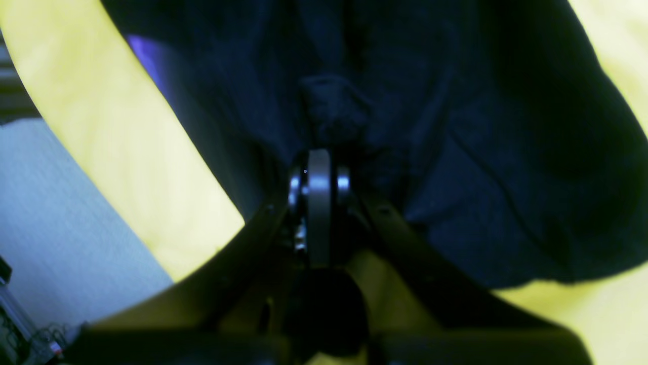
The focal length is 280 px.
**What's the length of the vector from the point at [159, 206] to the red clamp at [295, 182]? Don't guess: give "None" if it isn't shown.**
None

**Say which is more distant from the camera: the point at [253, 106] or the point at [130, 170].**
The point at [130, 170]

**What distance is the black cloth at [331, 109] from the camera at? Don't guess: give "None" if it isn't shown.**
149 millimeters

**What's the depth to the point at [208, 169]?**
181 millimeters

